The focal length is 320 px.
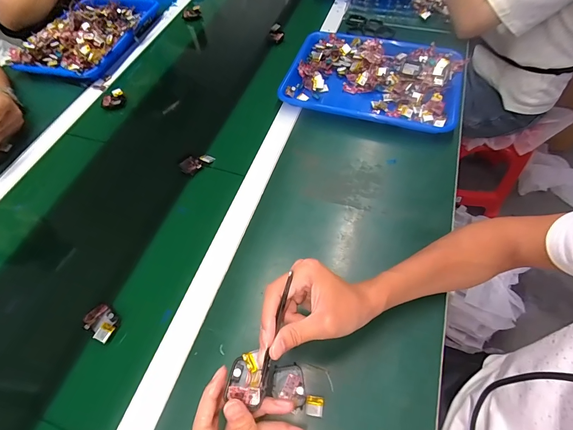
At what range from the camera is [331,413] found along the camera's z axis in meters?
0.361

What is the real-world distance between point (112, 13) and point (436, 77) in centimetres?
80.6

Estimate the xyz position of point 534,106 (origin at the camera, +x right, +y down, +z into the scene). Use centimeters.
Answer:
(65.8, -28.9, 84.6)

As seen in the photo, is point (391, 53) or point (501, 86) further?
point (501, 86)

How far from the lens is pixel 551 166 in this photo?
1.297 meters

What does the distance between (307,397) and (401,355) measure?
0.124 metres

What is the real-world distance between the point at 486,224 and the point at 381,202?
0.148m

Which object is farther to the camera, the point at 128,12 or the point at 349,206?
the point at 128,12

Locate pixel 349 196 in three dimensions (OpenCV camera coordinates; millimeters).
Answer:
(102, -29, 517)

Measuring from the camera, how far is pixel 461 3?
2.373ft

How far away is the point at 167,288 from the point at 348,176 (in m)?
0.338

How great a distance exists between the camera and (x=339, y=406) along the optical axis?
36.5cm

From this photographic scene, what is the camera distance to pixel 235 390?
29.8 cm

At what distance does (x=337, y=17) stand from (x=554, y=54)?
1.747ft

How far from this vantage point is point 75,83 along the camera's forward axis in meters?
0.714

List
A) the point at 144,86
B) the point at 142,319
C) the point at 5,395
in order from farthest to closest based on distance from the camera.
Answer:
1. the point at 144,86
2. the point at 5,395
3. the point at 142,319

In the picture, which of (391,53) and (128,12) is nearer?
(391,53)

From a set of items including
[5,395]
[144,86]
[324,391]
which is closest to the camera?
[324,391]

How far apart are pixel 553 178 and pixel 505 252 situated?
1187 mm

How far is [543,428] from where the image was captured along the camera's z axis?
31.7 cm

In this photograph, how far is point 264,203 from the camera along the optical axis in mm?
506

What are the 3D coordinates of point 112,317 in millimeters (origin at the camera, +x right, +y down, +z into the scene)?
(-235, 139, 431)

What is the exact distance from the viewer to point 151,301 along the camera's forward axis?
464 millimetres
